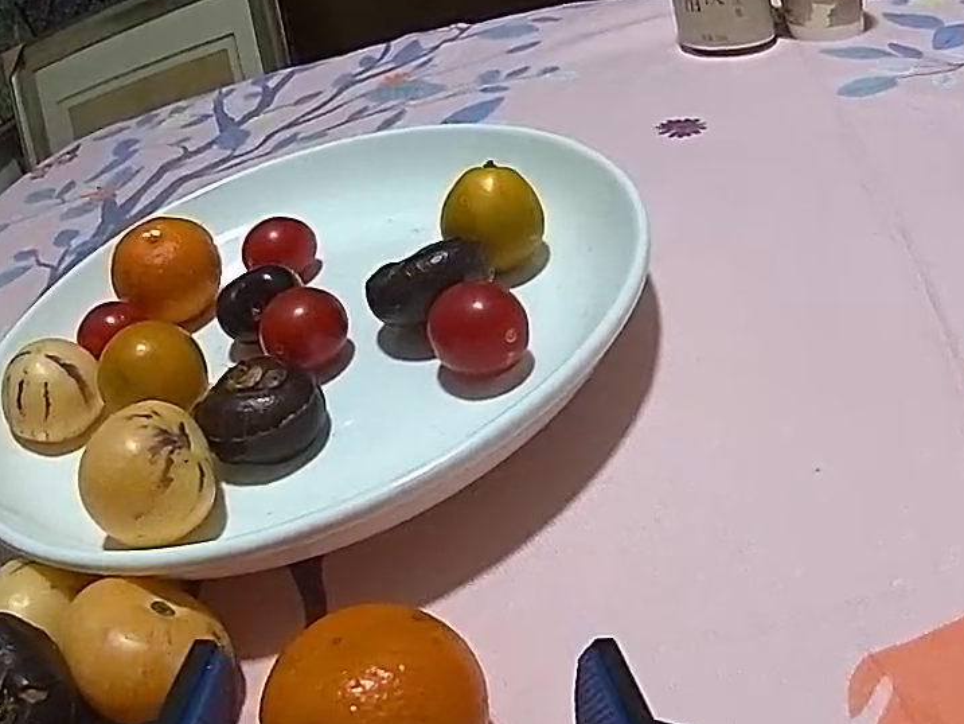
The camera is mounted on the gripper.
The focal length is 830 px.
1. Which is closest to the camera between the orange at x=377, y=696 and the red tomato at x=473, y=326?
orange
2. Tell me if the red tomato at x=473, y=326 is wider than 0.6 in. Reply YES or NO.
YES
